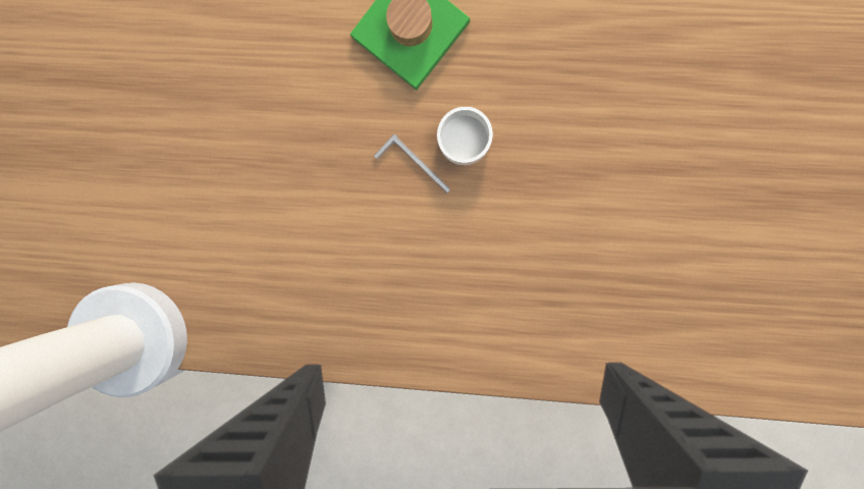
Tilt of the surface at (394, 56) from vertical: 90 degrees
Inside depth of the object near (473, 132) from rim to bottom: 17 mm
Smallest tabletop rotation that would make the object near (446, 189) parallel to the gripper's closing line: 45 degrees
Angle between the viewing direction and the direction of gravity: 5 degrees
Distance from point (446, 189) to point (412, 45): 111 mm
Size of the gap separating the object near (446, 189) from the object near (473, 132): 15 mm
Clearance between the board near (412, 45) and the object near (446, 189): 37 mm
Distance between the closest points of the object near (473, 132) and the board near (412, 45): 33 mm
